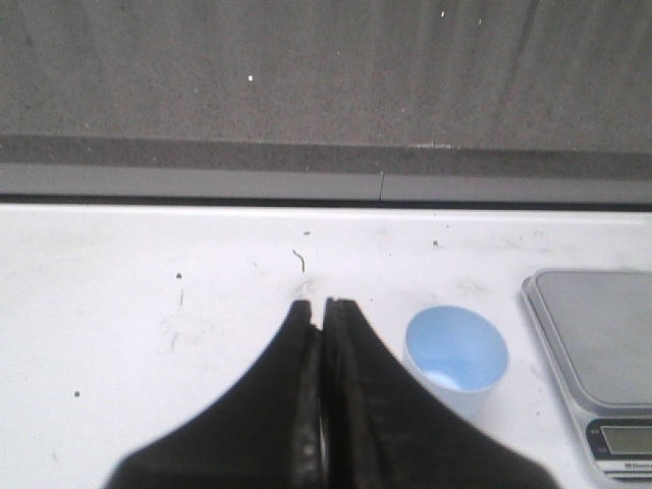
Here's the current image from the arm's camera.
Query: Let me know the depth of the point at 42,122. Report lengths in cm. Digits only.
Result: 54.0
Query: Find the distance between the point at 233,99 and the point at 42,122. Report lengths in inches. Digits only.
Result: 8.2
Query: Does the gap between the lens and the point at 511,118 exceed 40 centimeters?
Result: Yep.
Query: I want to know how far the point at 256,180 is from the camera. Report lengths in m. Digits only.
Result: 0.579
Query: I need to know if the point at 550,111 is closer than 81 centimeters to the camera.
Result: Yep.
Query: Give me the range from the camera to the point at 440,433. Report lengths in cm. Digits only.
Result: 6.7
